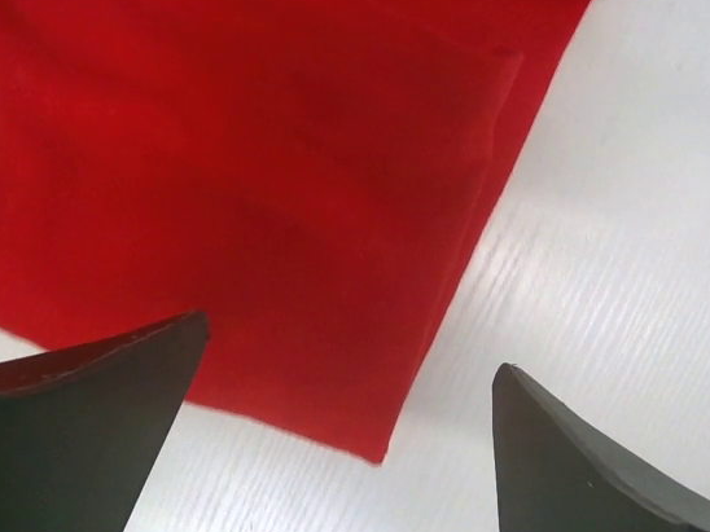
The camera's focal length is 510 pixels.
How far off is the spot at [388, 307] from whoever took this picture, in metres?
Somewhere near 0.226 m.

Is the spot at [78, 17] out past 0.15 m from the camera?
yes

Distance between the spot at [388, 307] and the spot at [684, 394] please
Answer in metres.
0.159 m or so.

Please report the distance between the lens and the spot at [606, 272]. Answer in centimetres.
Depth: 24.1 cm.

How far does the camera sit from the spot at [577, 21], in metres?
Its depth is about 0.212 m.

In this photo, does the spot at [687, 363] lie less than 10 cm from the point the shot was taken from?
no

